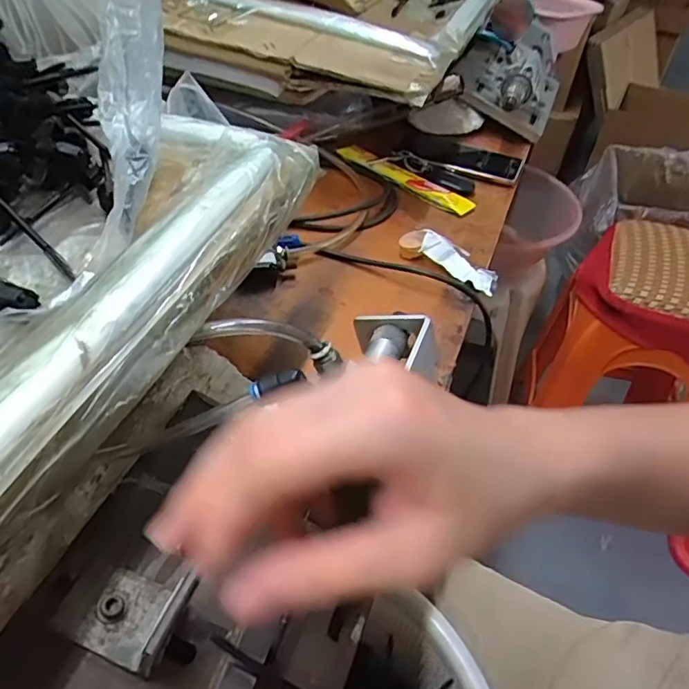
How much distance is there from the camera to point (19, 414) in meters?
0.206

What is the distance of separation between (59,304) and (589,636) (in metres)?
0.468

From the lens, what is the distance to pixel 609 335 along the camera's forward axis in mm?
974

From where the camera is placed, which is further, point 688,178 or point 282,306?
point 688,178

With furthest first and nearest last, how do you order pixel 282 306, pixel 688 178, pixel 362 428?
1. pixel 688 178
2. pixel 282 306
3. pixel 362 428

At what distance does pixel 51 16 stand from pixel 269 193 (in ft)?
0.906

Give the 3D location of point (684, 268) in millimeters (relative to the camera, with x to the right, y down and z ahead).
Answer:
(576, -129, 944)

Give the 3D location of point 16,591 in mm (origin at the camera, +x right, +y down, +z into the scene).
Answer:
(-151, 114, 258)

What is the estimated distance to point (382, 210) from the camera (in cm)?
63.0

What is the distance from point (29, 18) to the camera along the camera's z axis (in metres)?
0.475

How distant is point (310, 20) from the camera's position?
0.686m

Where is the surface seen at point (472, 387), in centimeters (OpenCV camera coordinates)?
(33.4, 11.1, 145.2)

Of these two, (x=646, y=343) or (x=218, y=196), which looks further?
(x=646, y=343)

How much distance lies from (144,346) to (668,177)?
1557mm

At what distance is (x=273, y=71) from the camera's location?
0.630 m

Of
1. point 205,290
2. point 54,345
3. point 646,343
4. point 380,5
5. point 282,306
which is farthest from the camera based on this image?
point 646,343

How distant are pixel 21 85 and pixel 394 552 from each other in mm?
389

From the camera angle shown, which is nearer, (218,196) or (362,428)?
(362,428)

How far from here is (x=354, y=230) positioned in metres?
0.600

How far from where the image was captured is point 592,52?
189.0cm

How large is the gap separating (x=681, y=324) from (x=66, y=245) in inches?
36.25

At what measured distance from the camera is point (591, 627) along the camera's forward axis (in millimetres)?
478

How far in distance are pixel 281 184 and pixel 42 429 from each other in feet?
0.727
